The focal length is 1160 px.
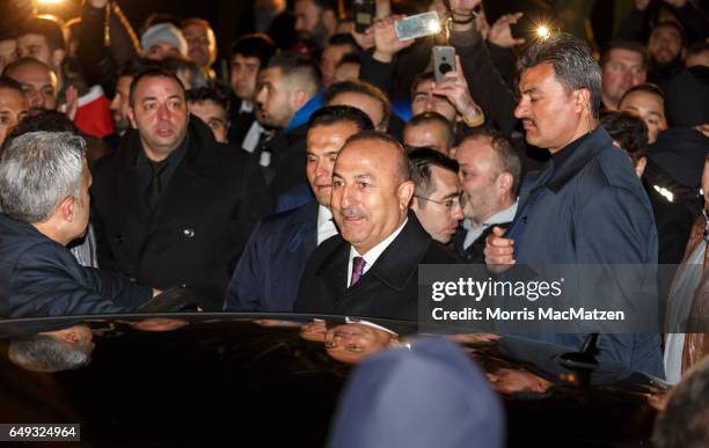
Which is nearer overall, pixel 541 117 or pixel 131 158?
pixel 541 117

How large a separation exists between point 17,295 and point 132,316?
3.11ft

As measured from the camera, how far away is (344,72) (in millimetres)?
9352

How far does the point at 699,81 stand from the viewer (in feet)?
24.4

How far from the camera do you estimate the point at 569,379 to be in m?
2.65

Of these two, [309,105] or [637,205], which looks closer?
[637,205]

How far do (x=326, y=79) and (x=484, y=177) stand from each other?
388 centimetres

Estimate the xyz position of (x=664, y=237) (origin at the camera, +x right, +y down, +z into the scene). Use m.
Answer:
(1.52, 0.07, 5.71)

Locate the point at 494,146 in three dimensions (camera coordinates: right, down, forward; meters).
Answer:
(0.80, -0.45, 6.66)

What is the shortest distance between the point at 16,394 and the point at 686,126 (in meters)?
5.57

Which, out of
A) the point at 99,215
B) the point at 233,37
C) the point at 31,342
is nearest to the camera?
the point at 31,342

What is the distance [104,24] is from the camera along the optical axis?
9.55 metres

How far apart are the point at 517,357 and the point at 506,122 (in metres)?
4.78

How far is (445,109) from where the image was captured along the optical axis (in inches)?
315

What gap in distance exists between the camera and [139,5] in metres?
14.8

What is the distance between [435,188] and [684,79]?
95.4 inches

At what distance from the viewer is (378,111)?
6.87m

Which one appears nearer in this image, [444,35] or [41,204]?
[41,204]

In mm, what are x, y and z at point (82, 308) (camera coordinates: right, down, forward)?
(-920, 286, 3934)

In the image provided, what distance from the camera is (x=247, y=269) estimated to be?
17.3ft

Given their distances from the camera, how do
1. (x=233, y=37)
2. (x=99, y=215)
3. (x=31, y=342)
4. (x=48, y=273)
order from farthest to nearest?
(x=233, y=37) > (x=99, y=215) > (x=48, y=273) > (x=31, y=342)

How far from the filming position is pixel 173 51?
1008 centimetres

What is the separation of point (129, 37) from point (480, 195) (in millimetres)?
5186
